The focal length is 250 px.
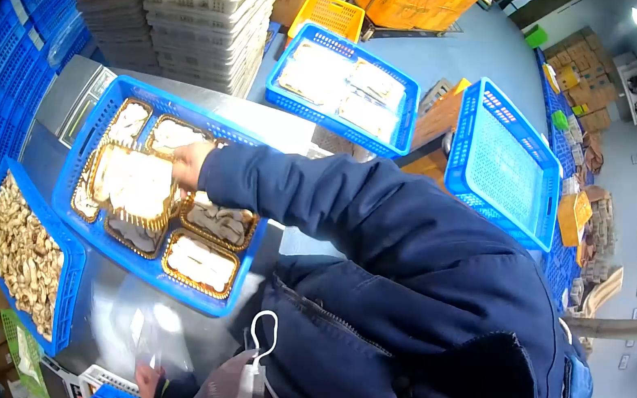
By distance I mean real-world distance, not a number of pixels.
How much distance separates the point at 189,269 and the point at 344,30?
1921mm

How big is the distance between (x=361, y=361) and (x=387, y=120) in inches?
37.34

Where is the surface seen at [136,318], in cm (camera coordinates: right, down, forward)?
(-40.2, 26.0, 39.1)

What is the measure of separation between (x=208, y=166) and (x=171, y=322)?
1.458 ft

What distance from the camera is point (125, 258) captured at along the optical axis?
47.1 centimetres

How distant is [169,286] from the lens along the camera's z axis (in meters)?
0.476

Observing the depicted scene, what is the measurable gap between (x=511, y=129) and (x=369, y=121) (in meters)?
0.576

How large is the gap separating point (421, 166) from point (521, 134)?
46.8 cm

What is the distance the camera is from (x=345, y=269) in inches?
9.59

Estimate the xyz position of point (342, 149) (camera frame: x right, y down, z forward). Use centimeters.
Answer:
(10.9, -22.5, 111.7)

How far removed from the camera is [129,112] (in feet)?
1.735

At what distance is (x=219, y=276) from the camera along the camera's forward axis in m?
0.556

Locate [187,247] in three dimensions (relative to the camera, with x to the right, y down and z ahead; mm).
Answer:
(-321, 117, 542)

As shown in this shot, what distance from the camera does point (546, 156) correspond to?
695 mm

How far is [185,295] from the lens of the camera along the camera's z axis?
482 mm

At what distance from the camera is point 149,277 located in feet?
1.561

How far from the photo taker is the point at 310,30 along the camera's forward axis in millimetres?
888
